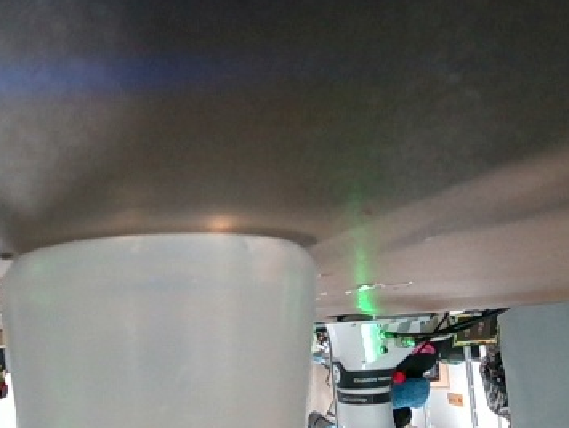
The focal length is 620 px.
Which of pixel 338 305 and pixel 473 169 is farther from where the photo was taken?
pixel 338 305

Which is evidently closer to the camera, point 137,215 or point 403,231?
point 137,215

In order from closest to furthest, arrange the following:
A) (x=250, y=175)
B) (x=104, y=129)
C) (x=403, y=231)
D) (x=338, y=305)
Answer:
(x=104, y=129)
(x=250, y=175)
(x=403, y=231)
(x=338, y=305)

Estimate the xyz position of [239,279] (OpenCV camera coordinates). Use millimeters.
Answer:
(-8, 12, 115)

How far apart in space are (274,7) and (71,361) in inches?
3.47

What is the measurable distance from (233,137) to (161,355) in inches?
2.20

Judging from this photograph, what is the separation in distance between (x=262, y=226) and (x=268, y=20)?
7.6 centimetres

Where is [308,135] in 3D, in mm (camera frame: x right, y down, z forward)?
(3, -8, 68)

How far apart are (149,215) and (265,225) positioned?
24 millimetres

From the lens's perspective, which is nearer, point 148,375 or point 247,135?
point 247,135

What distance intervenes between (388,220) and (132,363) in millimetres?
55

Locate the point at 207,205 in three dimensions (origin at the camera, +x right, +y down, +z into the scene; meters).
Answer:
(-0.012, -0.001, 0.096)

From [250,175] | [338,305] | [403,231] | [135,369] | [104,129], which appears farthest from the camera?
[338,305]

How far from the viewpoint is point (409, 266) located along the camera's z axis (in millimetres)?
212

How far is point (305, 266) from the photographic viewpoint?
13.2cm

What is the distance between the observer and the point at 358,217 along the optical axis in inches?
4.55

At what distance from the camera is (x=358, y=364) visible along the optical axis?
4.175 feet

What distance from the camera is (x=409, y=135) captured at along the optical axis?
7.0cm

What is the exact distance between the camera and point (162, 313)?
0.109 m

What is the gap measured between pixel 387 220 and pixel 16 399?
0.271 ft

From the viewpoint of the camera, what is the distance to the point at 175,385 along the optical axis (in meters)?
0.108

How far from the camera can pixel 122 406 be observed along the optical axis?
0.352 ft

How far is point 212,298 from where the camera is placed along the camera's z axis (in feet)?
0.366
